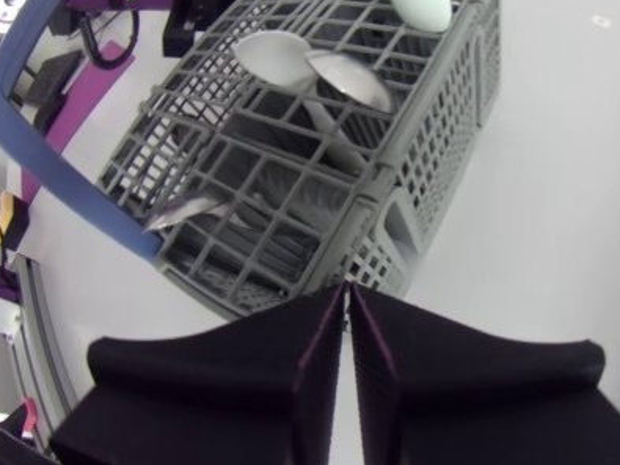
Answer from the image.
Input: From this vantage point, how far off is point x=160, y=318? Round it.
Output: 28 centimetres.
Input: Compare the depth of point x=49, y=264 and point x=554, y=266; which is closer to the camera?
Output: Point x=554, y=266 sits closer.
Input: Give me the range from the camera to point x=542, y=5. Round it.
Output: 23 centimetres.
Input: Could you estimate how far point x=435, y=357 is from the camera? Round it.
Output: Looks like 5 centimetres.
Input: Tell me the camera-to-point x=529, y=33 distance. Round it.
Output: Estimated at 23 centimetres.
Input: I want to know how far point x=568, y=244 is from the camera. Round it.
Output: Depth: 17 centimetres.
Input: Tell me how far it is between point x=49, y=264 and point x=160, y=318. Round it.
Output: They're about 26 centimetres apart.
